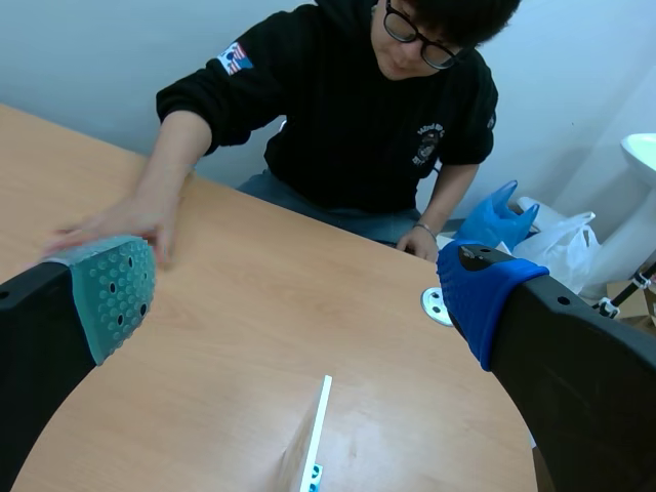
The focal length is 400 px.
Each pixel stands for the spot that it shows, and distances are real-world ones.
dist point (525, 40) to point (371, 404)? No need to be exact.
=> 154 centimeters
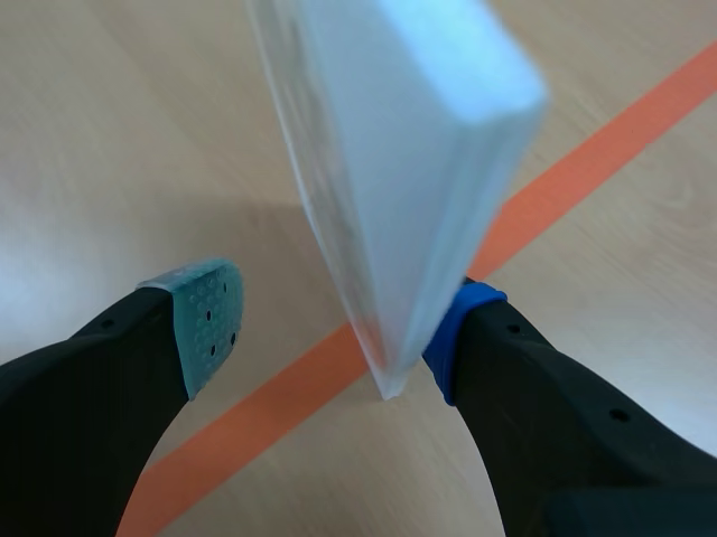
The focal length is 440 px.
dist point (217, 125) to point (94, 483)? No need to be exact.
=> 17 centimeters
